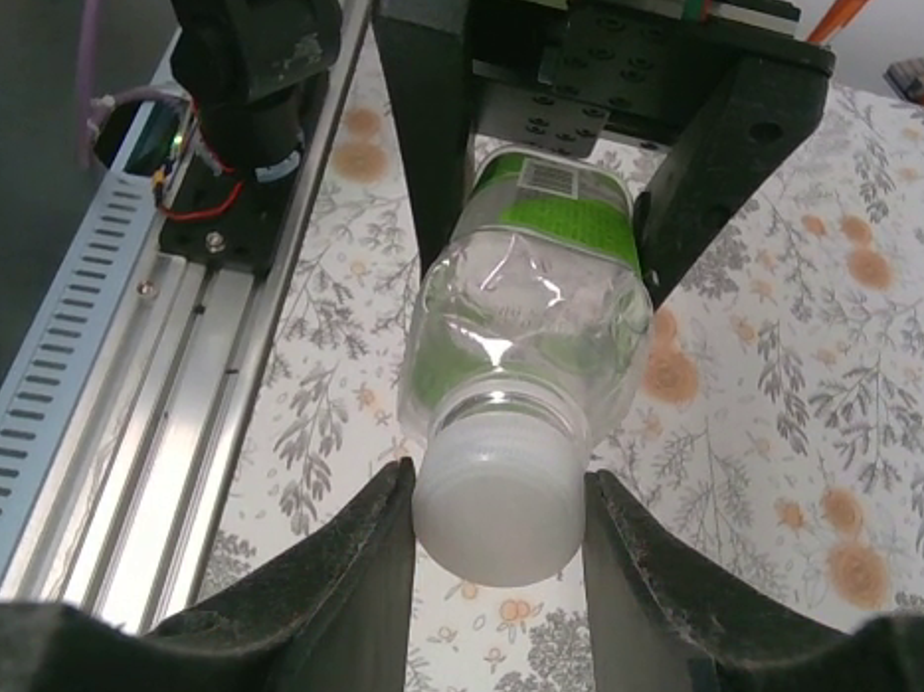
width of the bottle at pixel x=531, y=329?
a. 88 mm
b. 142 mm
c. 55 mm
c
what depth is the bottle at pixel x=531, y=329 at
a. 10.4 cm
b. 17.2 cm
b
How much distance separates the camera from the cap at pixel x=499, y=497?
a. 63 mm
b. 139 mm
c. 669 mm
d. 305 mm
b
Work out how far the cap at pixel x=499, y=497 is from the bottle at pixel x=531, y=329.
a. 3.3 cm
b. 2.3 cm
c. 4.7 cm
c
